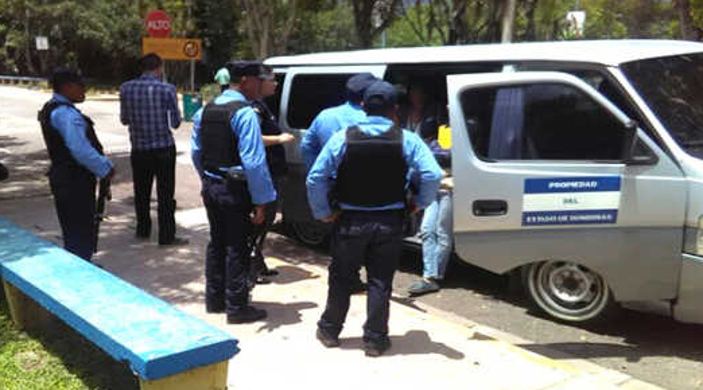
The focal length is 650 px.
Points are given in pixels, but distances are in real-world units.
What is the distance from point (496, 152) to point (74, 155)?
3026 millimetres

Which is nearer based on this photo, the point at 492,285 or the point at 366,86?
the point at 366,86

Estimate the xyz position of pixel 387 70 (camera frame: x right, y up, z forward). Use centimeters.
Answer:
(31, 108, 562)

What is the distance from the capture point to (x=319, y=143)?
4.71 meters

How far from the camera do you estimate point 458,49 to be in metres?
5.36

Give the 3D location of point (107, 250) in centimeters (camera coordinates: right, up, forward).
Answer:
(-239, -55, 622)

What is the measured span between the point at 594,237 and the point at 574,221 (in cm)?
16

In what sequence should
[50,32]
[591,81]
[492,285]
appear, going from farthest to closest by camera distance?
[50,32]
[492,285]
[591,81]

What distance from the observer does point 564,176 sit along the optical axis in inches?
174

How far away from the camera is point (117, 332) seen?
3.14 m

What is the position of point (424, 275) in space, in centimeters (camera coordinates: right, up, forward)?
(61, -67, 552)

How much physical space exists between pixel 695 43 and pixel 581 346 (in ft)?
8.23

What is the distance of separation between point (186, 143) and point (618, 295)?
1174 cm

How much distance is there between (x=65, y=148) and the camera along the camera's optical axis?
4607mm

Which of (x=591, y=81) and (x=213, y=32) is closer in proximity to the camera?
(x=591, y=81)

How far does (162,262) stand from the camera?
5.93 m

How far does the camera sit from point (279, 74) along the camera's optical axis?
6.58 m

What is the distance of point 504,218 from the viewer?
4.66 meters

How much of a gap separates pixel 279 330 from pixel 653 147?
8.78 ft

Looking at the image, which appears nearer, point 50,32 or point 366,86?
point 366,86

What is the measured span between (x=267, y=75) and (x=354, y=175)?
4.18ft

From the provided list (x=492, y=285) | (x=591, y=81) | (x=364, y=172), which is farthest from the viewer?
(x=492, y=285)

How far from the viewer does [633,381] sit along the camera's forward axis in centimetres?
399
